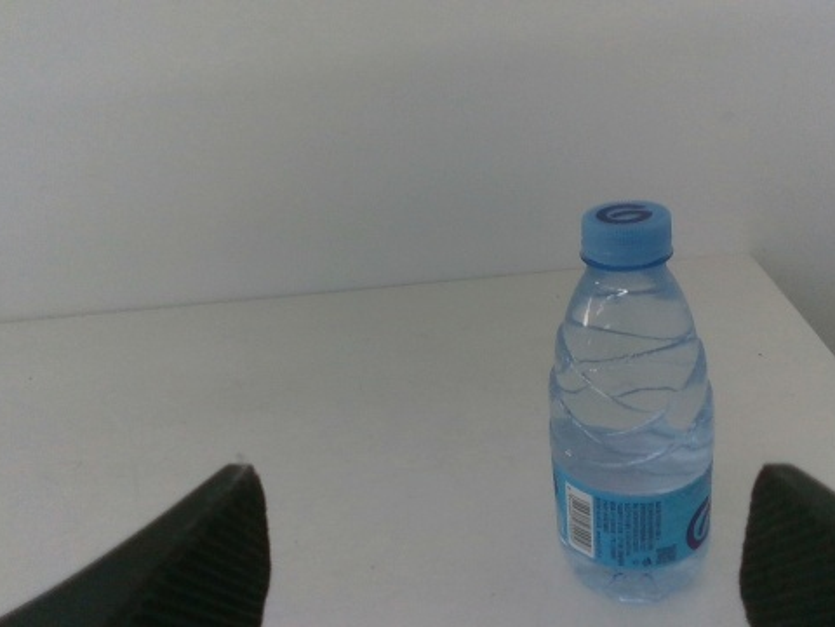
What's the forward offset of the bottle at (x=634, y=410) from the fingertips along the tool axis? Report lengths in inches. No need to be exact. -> approximately 6 inches
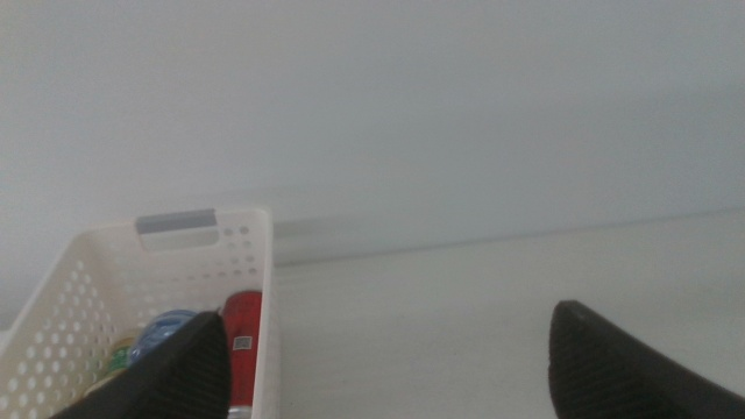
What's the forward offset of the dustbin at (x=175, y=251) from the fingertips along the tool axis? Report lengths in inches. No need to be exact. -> approximately 14 inches
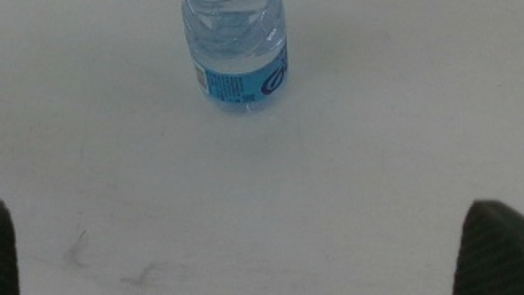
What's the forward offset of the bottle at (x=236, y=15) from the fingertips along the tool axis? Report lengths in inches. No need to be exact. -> approximately 12 inches
